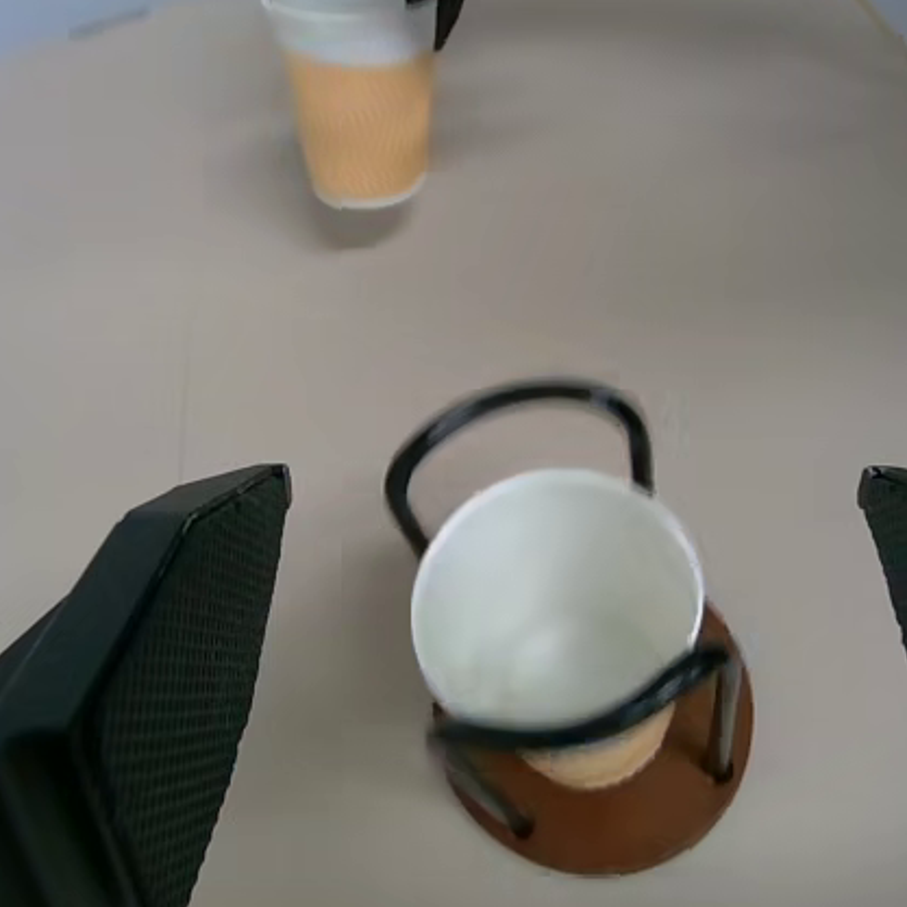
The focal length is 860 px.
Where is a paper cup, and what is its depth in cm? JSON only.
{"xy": [357, 48], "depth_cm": 36.7}
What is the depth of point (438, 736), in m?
0.176
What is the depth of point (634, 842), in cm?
25.4
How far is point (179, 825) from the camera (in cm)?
7.1
